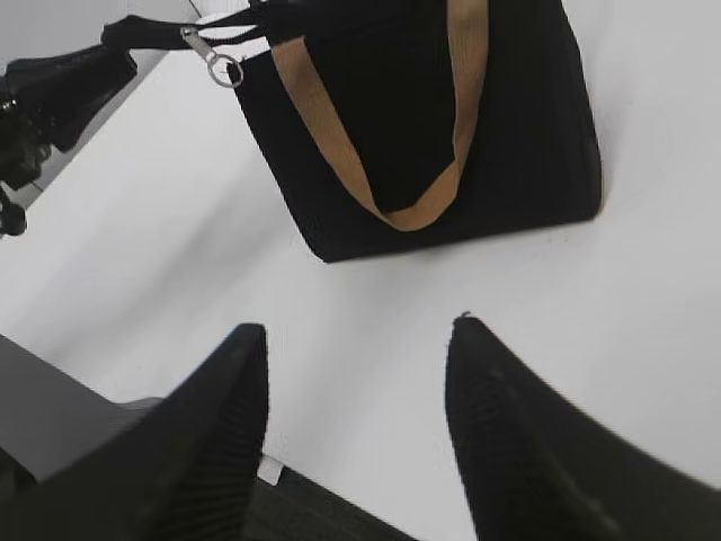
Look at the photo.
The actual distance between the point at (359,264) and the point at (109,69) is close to 22.0 cm.
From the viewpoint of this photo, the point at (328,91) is 34.2 cm away.
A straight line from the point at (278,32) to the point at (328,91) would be 4.6 cm long.
